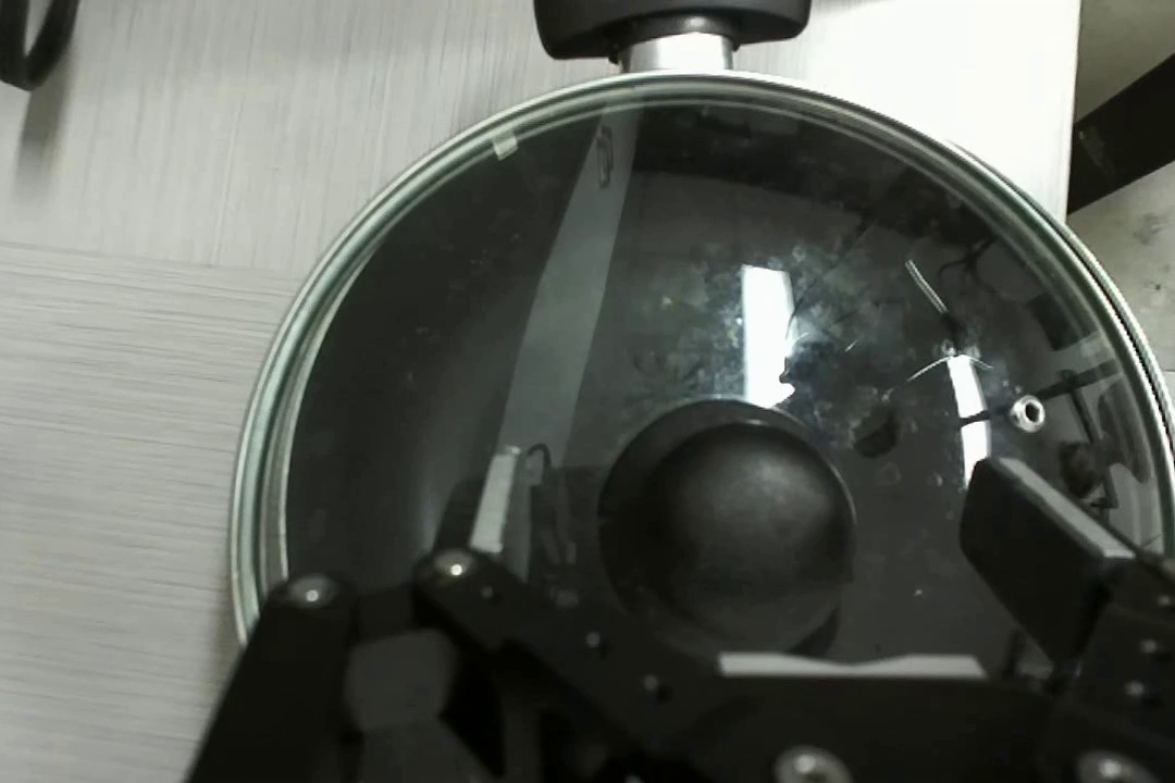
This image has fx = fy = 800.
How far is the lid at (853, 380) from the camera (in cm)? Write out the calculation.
Physical span ≈ 23.4 cm
Opposite edges: (299, 303), (1169, 425)
Span in pixels = √((1169 − 299)² + (425 − 303)²) = 879 px
Depth = focal length × physical span ÷ span in pixels = 800 × 23.4 ÷ 879 = 21.3 cm
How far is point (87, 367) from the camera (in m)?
0.336
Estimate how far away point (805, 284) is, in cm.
23.0
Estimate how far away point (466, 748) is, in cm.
11.1
